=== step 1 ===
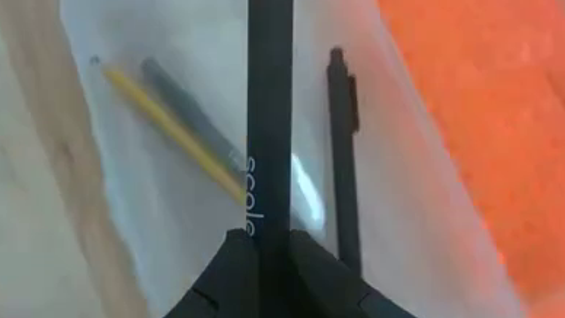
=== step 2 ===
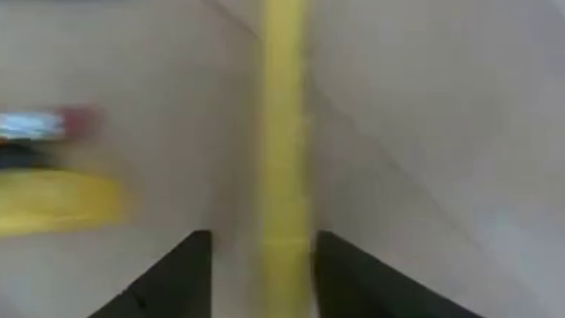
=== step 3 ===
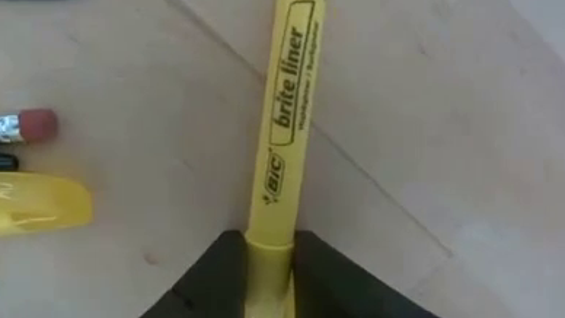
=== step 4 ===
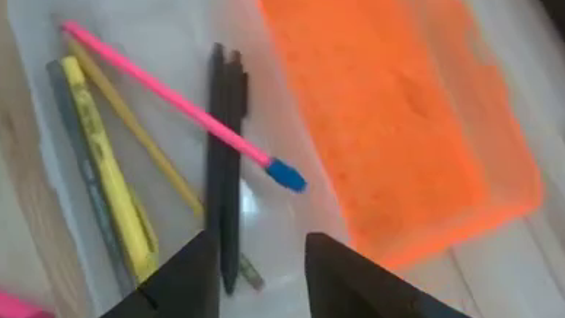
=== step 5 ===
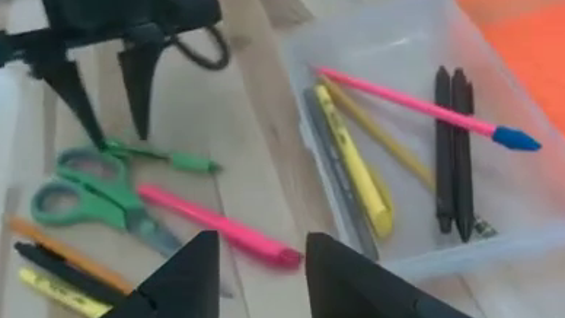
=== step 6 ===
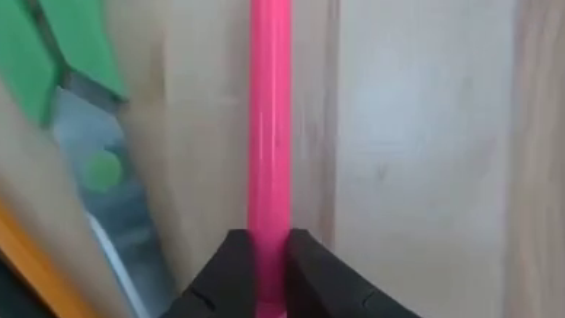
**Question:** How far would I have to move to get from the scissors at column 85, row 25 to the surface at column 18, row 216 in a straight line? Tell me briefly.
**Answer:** It's about 0.051m.

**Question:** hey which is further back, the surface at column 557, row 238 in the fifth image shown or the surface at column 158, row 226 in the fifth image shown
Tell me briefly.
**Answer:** The surface at column 158, row 226 in the fifth image shown is the farther one.

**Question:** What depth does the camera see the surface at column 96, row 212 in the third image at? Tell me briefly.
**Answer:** It's about 0.105m away.

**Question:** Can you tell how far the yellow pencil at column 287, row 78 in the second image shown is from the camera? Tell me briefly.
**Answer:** Maybe 0.101m.

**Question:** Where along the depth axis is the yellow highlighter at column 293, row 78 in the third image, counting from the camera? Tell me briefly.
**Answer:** It's 0.094m away.

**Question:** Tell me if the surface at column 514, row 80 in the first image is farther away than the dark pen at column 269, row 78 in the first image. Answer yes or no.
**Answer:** Yes.

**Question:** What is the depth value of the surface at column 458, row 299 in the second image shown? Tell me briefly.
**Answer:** It's about 0.119m away.

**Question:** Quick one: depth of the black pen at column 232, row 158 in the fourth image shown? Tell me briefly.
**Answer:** Maybe 0.267m.

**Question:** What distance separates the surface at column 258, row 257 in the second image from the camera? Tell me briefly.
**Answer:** 0.112m or so.

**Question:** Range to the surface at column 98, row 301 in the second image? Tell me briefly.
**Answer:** 0.113m.

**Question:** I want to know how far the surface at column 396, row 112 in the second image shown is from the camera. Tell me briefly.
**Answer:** I'd estimate 0.105m.

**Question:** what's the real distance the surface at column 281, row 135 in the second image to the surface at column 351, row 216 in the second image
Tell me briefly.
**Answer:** About 0.025m, straight-line.

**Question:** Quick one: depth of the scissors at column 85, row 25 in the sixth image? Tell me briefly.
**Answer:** About 0.108m.

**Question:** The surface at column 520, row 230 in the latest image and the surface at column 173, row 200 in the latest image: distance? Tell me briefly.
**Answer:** My estimate is 0.087m.

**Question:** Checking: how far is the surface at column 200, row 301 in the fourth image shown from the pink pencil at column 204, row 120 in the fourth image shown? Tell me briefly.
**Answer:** Best guess: 0.199m.

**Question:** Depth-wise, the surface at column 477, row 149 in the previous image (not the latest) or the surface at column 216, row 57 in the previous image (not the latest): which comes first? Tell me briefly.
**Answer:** The surface at column 477, row 149 in the previous image (not the latest) is nearer.

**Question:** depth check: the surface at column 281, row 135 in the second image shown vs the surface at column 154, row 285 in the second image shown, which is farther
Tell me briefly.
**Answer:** The surface at column 281, row 135 in the second image shown is further away.

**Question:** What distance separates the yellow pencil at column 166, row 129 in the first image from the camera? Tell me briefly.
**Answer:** Somewhere near 0.218m.

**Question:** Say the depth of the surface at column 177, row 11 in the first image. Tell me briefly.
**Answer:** Roughly 0.239m from the viewpoint.

